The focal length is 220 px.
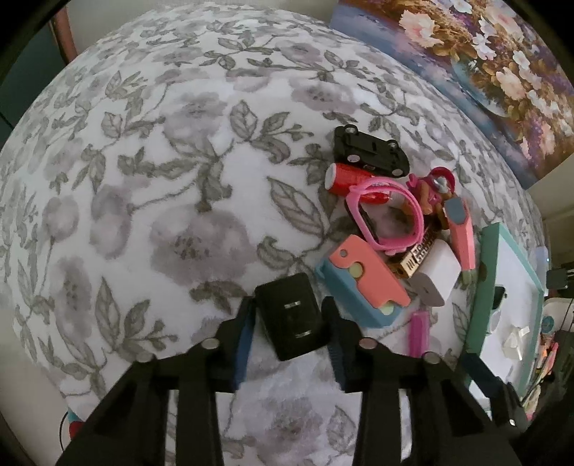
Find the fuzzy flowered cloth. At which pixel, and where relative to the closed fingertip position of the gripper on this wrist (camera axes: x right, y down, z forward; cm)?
(143, 179), offset (-11.5, -8.8, 1.5)

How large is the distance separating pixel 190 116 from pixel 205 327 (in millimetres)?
179

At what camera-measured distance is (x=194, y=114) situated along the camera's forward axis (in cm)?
16.5

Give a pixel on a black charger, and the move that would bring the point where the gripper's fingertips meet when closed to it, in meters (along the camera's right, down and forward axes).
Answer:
[291, 315], offset (0.003, -0.001, -0.026)

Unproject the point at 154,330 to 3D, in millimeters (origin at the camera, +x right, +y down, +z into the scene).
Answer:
(-92, 59, 126)

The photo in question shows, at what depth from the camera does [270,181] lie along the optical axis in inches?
6.44

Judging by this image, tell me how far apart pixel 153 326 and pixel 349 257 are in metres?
0.144

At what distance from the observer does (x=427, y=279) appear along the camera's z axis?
146 millimetres

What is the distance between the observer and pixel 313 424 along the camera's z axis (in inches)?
5.08

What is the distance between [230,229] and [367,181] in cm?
10.0

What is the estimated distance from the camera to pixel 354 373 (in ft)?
0.221

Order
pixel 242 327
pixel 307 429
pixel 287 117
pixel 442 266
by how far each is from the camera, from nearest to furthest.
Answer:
pixel 242 327 < pixel 307 429 < pixel 442 266 < pixel 287 117

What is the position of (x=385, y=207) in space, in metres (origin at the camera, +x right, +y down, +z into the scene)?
(0.087, -0.034, 0.178)

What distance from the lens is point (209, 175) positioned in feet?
0.512

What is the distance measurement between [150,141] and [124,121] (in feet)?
0.182

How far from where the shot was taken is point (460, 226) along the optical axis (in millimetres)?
132

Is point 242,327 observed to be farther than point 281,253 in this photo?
No

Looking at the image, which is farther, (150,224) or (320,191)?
(320,191)

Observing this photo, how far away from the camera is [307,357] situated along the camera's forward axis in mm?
142
